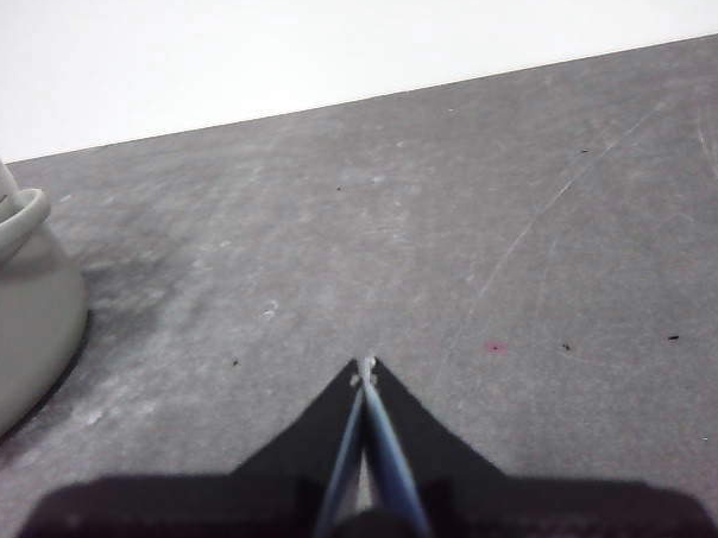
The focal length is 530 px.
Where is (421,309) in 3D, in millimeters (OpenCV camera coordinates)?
(40, 26, 339)

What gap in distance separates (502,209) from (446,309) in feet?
0.412

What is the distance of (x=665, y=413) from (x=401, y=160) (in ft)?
1.190

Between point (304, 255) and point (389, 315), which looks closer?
point (389, 315)

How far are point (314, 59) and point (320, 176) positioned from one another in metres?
0.268

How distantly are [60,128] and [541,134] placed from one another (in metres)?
0.735

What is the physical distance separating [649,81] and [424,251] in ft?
1.201

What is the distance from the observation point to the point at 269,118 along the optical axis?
0.783 meters

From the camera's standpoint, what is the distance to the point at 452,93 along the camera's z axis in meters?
0.687

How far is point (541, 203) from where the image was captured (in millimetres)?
412

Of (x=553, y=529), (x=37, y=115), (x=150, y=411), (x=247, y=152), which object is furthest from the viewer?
(x=37, y=115)

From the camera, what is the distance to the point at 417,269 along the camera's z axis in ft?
1.238

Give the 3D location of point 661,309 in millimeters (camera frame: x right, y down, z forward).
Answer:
(165, 22, 292)

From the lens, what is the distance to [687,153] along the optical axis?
42.5 cm

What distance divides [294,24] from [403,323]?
0.543 metres

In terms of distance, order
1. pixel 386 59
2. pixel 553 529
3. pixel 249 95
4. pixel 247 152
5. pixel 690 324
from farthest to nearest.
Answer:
1. pixel 249 95
2. pixel 386 59
3. pixel 247 152
4. pixel 690 324
5. pixel 553 529

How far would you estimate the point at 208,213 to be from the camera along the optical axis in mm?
540

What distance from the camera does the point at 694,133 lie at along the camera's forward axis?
45.0 centimetres

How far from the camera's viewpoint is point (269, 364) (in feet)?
1.078

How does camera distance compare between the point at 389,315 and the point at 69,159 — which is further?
the point at 69,159

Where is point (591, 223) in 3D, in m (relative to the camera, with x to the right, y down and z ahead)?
(0.162, -0.032, 0.374)

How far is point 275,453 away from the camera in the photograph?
8.4 centimetres

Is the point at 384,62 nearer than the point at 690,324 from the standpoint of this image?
No
